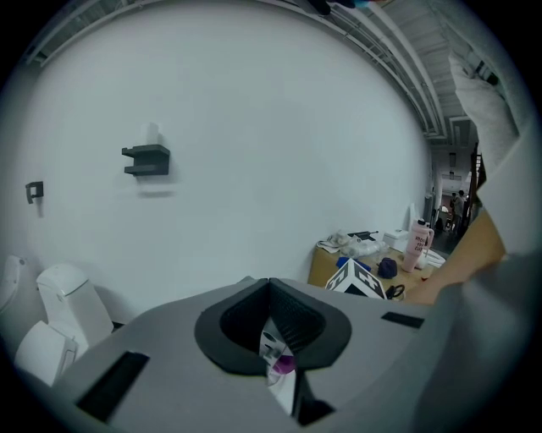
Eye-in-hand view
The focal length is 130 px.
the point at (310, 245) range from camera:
71 centimeters.
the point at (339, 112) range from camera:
58 centimeters.
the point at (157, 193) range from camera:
41 centimeters.
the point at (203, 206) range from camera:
49 centimeters.
